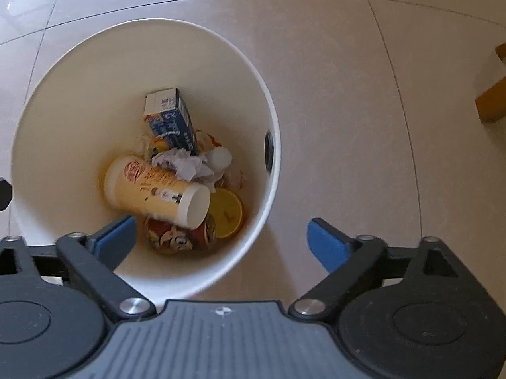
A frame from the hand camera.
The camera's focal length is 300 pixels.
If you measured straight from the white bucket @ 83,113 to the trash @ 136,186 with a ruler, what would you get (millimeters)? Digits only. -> 111
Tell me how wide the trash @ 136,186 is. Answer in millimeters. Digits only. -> 61
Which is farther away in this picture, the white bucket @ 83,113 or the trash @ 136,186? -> trash
